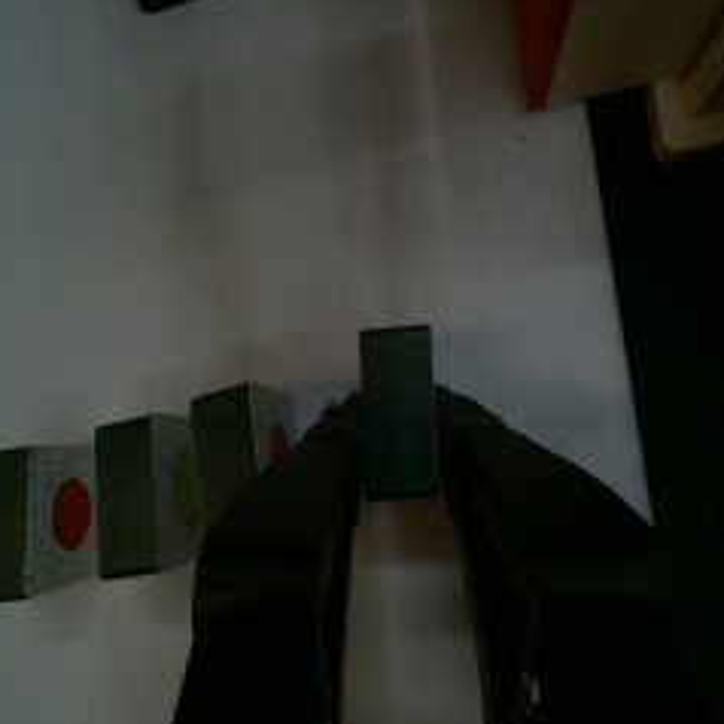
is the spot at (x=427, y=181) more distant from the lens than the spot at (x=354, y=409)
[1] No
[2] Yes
2
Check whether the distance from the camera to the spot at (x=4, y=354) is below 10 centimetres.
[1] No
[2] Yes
1
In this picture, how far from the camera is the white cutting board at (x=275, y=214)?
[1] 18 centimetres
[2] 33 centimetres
1
